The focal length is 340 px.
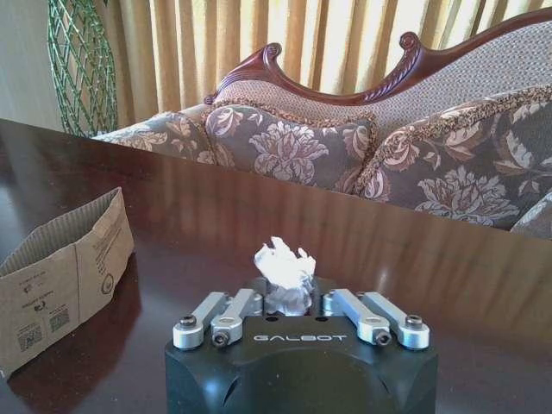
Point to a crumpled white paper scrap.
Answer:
[284,270]

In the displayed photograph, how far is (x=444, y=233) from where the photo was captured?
1.028 ft

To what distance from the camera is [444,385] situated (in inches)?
7.09

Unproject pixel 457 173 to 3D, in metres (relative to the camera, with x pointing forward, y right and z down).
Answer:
(1.099, 0.605, -0.116)

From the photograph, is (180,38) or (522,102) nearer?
(522,102)

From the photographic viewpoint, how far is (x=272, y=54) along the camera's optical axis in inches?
58.98

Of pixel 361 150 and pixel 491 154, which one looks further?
pixel 361 150

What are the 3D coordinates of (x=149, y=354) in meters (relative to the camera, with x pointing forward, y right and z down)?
(0.186, -0.068, 0.080)

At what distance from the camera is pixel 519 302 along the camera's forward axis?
236 mm

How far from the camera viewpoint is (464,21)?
1589 mm

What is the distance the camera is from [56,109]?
2450mm

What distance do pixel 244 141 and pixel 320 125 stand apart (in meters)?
0.308

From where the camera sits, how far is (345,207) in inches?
13.67

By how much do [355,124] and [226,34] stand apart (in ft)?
4.053

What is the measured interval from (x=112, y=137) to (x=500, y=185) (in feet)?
4.228

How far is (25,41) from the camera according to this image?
2172 mm

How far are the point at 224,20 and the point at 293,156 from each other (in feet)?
4.026

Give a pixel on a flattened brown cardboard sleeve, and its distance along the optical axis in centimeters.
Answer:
[65,265], 17.6 centimeters

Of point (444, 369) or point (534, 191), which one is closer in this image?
point (444, 369)
